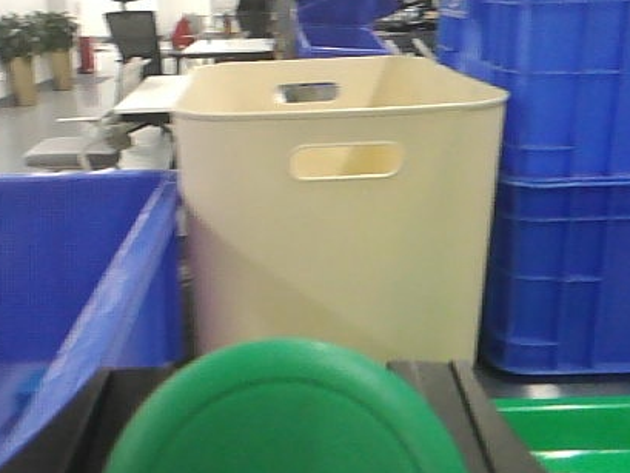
Query: Please report the distance between the lens and the point at (59, 245).
A: 132.1 cm
B: 63.4 cm
Result: B: 63.4 cm
Query: Please report the distance between the lens and the point at (572, 348).
A: 62.8 cm
B: 12.6 cm
C: 21.5 cm
D: 36.7 cm
Result: A: 62.8 cm
Query: Please report the distance between the lens and the point at (310, 227).
A: 8.2 cm
B: 29.0 cm
C: 54.5 cm
D: 15.4 cm
Result: C: 54.5 cm
Query: Please report the distance between the lens and the point at (489, 376).
A: 63.7 cm
B: 31.5 cm
Result: A: 63.7 cm
Query: Please report the distance between the lens and the point at (408, 224).
A: 104.9 cm
B: 15.3 cm
C: 55.2 cm
D: 29.0 cm
Result: C: 55.2 cm
Query: Please report the distance between the lens and the point at (596, 103).
A: 57.1 cm
B: 432.0 cm
C: 112.1 cm
D: 220.1 cm
Result: A: 57.1 cm
Query: How far is the point at (221, 427) from where the picture was taken?
A: 7.5 cm
B: 5.3 cm
Result: A: 7.5 cm
